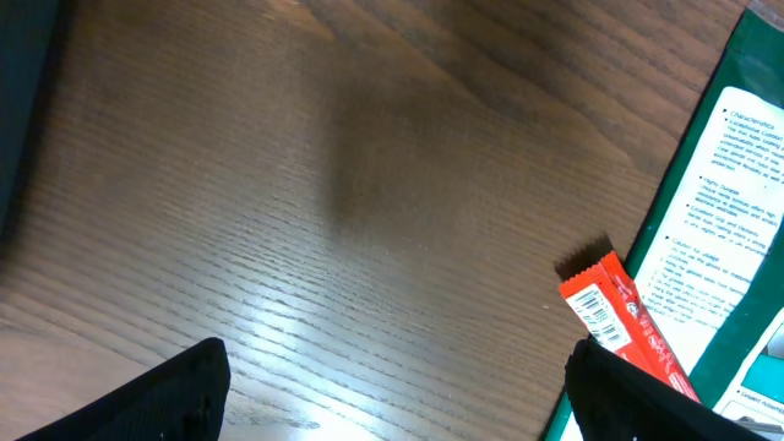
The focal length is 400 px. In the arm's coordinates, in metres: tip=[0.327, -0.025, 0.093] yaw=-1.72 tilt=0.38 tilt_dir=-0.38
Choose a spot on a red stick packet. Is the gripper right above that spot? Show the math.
Red stick packet: pixel (600, 293)
Spot straight below the gripper: (375, 272)
Gap right in the picture ~ 0.108 m
Gap up in the picture ~ -0.007 m
Picture right, in the arm's axes = (cos(yaw), sin(yaw)) = (cos(-1.72), sin(-1.72)) = (-0.149, -0.989)
Picture up, in the arm's axes = (-sin(yaw), cos(yaw)) = (0.989, -0.149)
Move = gap right * picture right + gap up * picture up = 0.108 * (-0.149, -0.989) + (-0.007) * (0.989, -0.149) = (-0.023, -0.106) m
Goal = tip + move = (0.327, -0.025) + (-0.023, -0.106) = (0.304, -0.131) m
Distance to move = sqrt((-0.023)**2 + (-0.106)**2) = 0.108 m
Lined up (within 0.02 m)? 0.108 >= 0.02, so no
